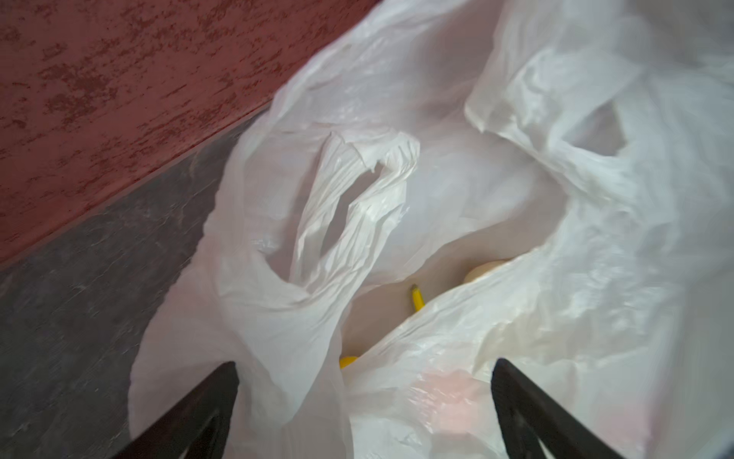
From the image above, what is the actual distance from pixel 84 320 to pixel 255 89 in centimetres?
36.6

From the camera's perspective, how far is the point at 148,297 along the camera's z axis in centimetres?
31.5

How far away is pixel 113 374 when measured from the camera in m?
0.288

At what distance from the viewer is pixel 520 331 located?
0.211m

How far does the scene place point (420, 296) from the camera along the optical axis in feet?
0.911

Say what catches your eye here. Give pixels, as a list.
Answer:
- loop handle (349, 206)

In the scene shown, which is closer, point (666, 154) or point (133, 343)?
point (666, 154)

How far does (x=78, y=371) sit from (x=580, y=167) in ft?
1.597

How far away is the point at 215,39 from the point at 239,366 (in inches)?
15.40

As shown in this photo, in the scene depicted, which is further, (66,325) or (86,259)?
(86,259)

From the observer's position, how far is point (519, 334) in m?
0.211

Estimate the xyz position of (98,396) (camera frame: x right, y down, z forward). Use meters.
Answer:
(-0.291, 0.173, 0.281)

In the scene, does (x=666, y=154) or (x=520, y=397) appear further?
(x=666, y=154)

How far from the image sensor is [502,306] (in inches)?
8.24

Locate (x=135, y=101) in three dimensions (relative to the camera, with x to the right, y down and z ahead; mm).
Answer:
(-291, -150, 327)

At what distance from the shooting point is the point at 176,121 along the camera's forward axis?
37.5 cm

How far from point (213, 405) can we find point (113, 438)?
322 millimetres

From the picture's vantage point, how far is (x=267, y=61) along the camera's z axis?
39.0 cm
